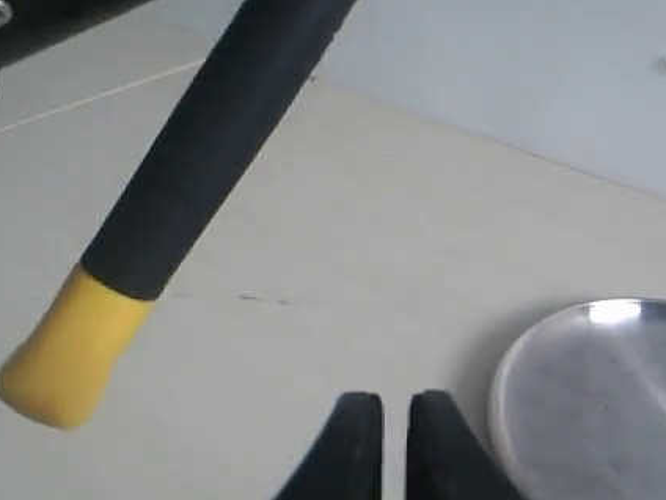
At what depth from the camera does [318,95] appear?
2.875ft

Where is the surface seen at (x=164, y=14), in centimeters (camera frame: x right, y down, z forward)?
(-20.7, -28.9, 97.1)

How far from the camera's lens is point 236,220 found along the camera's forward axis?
2.139ft

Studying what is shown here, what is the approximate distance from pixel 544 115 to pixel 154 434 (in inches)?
19.36

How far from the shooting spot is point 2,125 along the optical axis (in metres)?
0.755

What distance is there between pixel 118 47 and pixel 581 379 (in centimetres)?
66.7

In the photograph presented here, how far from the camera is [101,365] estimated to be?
7.46 inches

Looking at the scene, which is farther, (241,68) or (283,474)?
(283,474)

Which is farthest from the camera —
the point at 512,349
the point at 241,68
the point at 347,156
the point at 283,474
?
the point at 347,156

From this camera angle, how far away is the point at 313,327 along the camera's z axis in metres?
0.540

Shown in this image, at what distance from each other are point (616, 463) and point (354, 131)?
0.459m

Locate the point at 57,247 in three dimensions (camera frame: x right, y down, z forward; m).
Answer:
(-0.206, -0.002, 0.603)

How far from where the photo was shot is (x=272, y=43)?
0.180 m

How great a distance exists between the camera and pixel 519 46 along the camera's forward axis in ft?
2.413

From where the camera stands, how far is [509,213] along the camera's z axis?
67.4 centimetres

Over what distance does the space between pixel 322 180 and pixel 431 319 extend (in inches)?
8.47

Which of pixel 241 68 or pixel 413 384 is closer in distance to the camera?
pixel 241 68

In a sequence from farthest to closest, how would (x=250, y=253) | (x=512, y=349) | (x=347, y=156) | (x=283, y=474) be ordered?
(x=347, y=156) → (x=250, y=253) → (x=512, y=349) → (x=283, y=474)

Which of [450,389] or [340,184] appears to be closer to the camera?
[450,389]

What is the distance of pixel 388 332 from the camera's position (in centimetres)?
53.8

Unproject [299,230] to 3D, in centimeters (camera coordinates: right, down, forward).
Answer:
(-2.8, -1.6, 64.3)

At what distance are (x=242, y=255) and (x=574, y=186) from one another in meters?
0.322

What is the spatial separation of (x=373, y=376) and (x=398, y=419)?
0.127 feet
